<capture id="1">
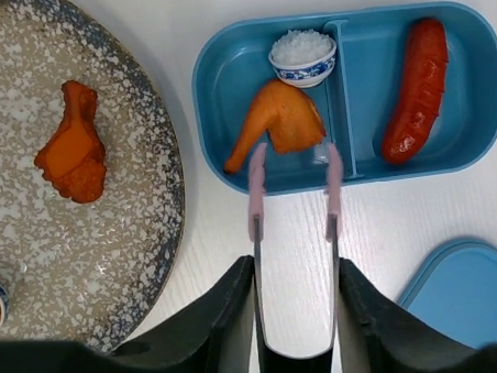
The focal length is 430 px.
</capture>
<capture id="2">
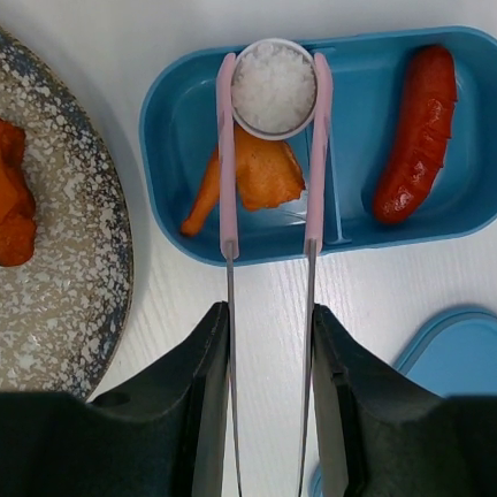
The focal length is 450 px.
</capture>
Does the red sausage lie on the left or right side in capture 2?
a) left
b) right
b) right

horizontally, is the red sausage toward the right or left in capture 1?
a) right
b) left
a) right

